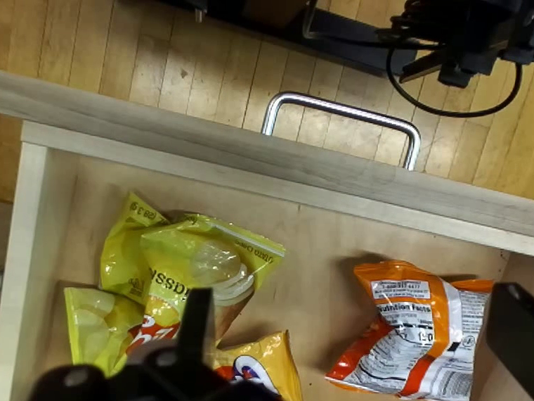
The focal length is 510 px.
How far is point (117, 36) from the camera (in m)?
0.983
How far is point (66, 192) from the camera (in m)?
0.343
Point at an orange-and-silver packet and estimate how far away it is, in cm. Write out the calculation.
Position in the image: (419, 338)
Edge pixels: (396, 394), (421, 269)
Size in the image = sqrt((421 - 396)^2 + (394 - 269)^2) = 127 px
Actual size: about 9.5 cm
Depth = focal length * actual size / size in the image = 510 * 9.5 / 127 = 38.1 cm
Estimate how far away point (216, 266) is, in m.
0.352
